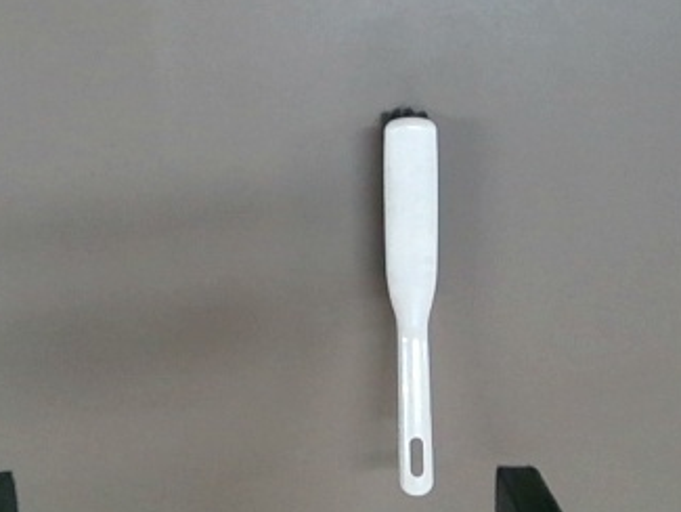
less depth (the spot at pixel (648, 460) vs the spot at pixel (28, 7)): spot at pixel (28, 7)
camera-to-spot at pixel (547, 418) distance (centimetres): 68.8
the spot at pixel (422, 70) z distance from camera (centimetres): 61.6
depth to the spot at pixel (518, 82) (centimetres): 62.0
